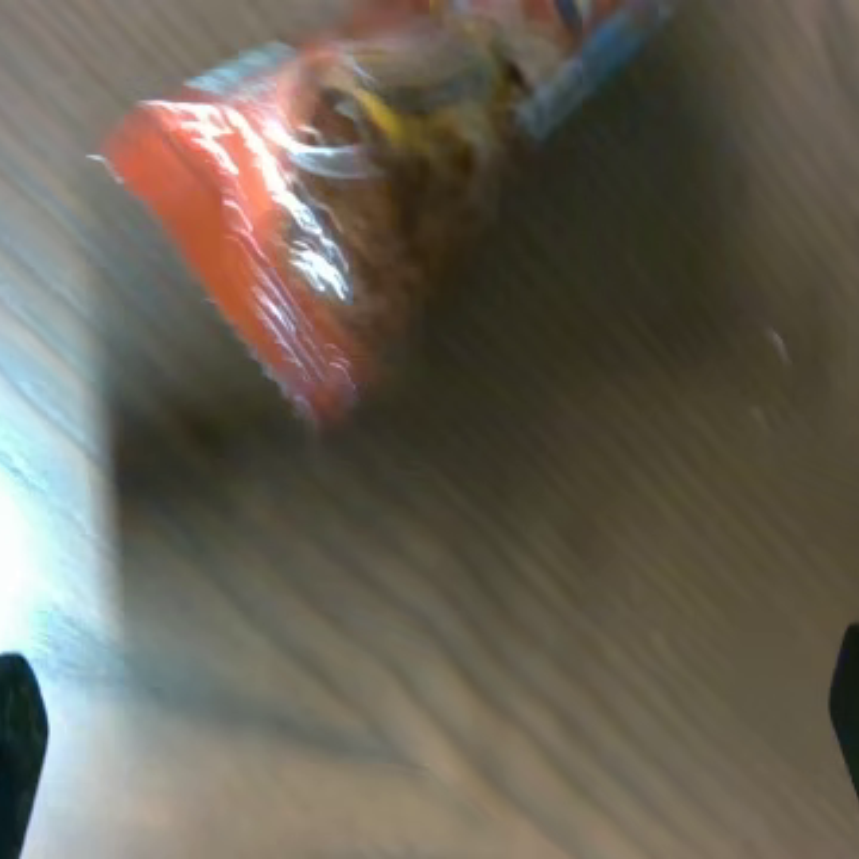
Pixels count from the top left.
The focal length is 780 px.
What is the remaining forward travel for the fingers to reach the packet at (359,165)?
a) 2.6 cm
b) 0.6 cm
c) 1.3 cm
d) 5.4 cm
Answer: d)
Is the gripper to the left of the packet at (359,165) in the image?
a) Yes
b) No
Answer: b)
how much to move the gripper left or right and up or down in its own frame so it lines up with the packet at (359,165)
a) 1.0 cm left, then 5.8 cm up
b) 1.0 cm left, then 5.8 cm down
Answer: a)
